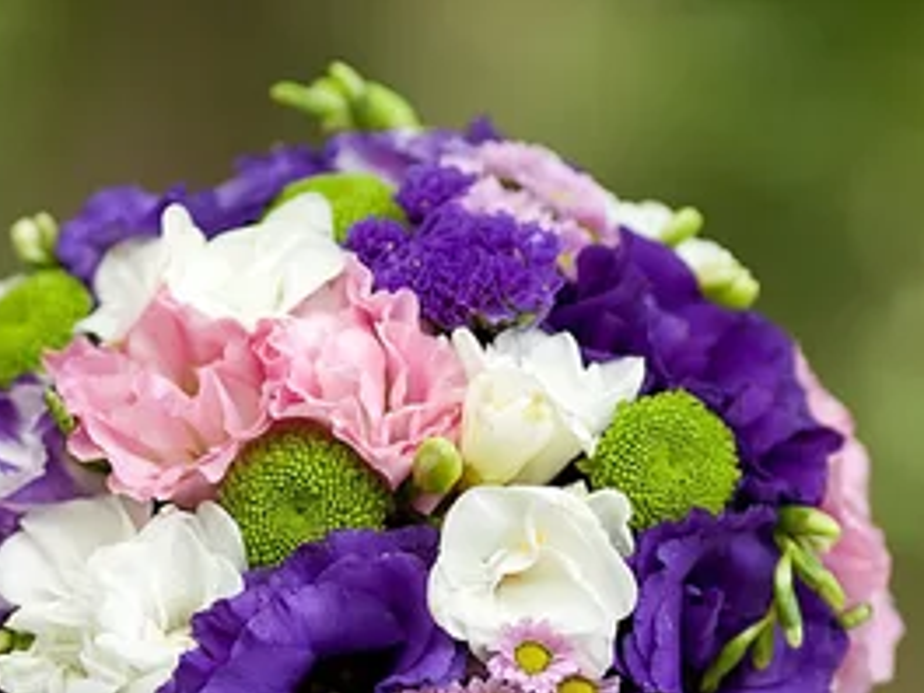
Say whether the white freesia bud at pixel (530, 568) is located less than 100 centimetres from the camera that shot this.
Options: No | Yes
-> Yes
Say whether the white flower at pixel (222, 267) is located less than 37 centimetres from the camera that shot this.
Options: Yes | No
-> No
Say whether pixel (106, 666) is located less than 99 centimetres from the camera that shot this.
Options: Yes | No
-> Yes
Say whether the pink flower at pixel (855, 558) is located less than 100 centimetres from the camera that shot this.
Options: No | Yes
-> Yes
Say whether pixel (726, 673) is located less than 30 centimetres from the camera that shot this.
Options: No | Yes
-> No
